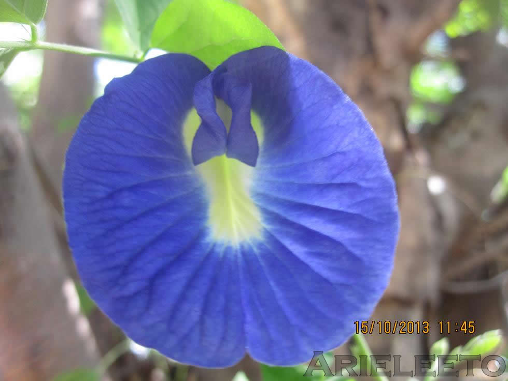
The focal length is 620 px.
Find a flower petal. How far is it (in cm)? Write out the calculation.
Pixel: (276, 202)
Edge pixels: (68, 150), (390, 269)
Size in the image = √((390 - 68)² + (269 - 150)²) = 343 px
True size ≈ 4.5 cm
Depth = focal length · true size / size in the image = 620 · 4.5 / 343 = 8.1 cm
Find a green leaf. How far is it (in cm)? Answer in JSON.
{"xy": [483, 343], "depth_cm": 10.9}
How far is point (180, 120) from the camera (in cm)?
8.6
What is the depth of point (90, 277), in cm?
7.9
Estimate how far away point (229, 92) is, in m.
0.084
